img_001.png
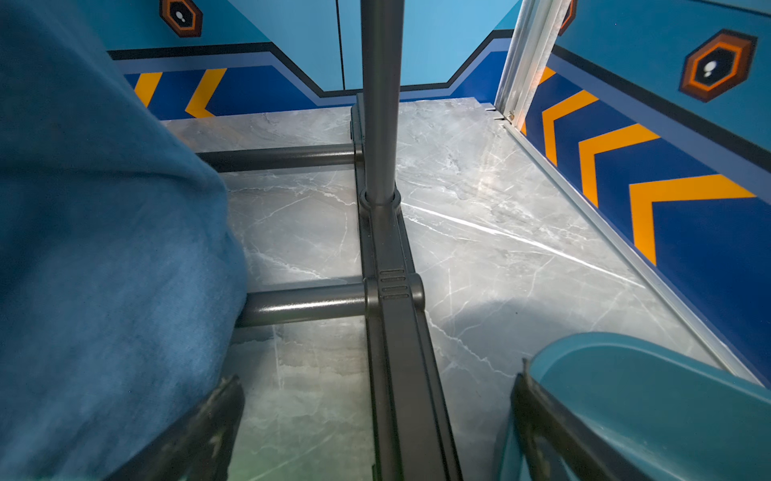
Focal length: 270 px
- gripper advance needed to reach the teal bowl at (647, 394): 1.5 cm
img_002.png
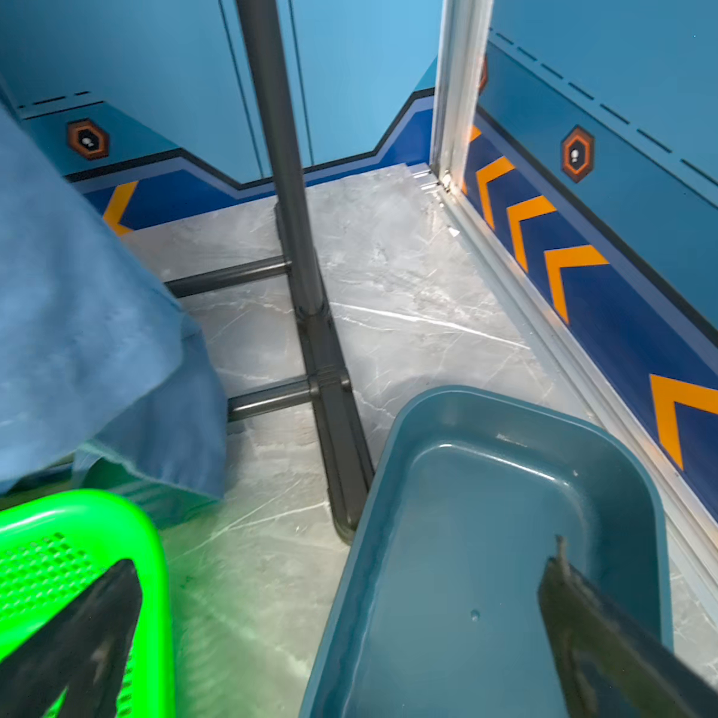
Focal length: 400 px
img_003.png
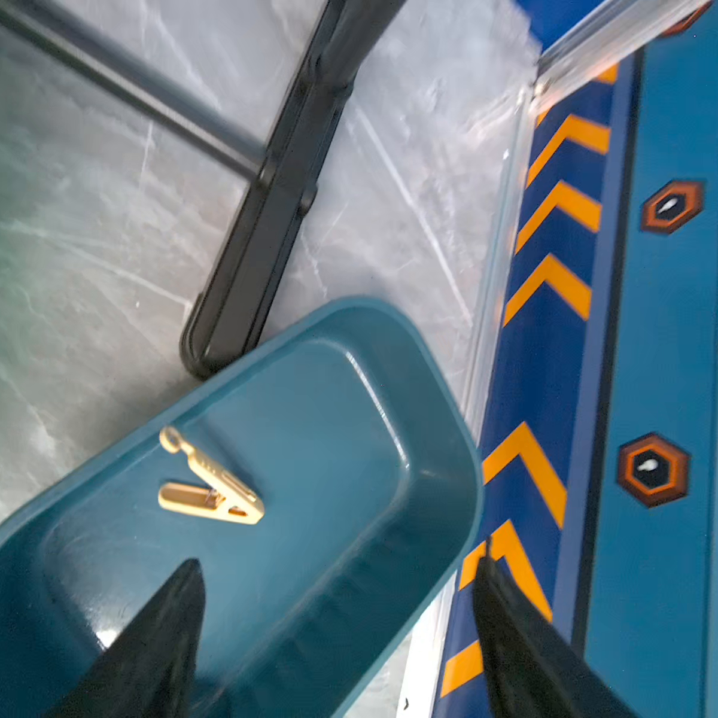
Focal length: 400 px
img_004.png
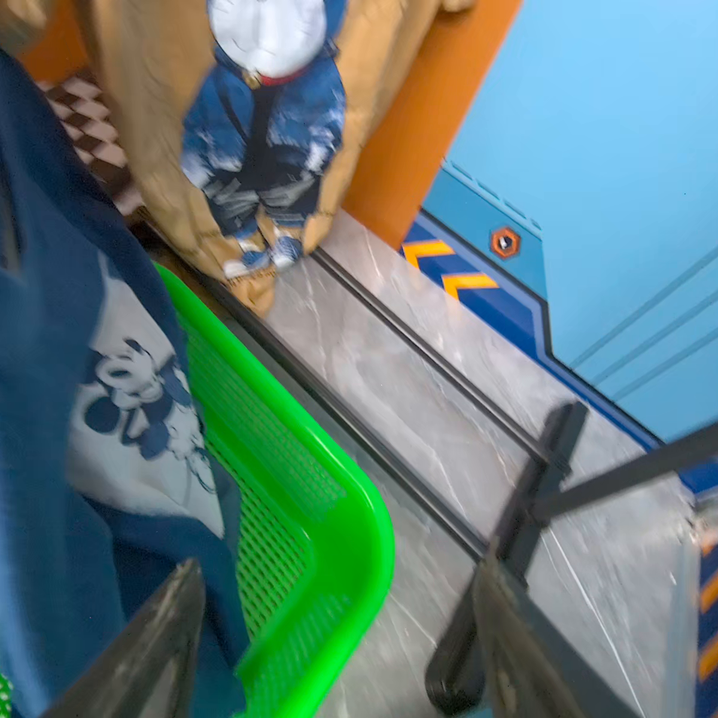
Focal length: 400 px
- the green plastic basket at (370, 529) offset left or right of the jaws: Right: 2.2 cm
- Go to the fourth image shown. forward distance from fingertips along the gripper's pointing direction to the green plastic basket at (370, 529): 16.5 cm
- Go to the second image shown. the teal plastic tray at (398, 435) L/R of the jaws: Right
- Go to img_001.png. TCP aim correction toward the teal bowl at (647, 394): Right: 11.8 cm; down: 2.5 cm
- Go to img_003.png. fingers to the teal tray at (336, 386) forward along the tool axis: 18.0 cm
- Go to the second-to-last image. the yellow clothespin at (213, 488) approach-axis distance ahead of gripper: 11.5 cm
